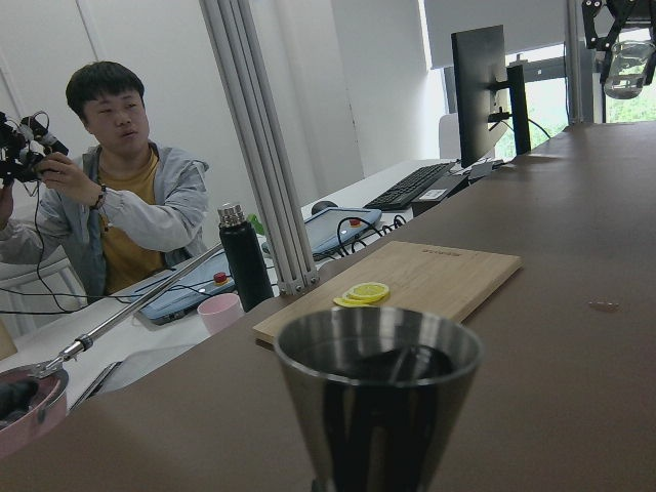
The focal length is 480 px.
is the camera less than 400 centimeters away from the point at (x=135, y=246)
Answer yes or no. yes
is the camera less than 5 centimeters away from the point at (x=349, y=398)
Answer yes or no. no
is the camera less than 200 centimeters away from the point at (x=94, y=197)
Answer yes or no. yes
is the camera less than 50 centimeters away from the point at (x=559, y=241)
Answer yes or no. no
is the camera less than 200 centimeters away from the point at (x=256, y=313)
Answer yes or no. yes
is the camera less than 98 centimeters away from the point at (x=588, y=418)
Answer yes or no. yes
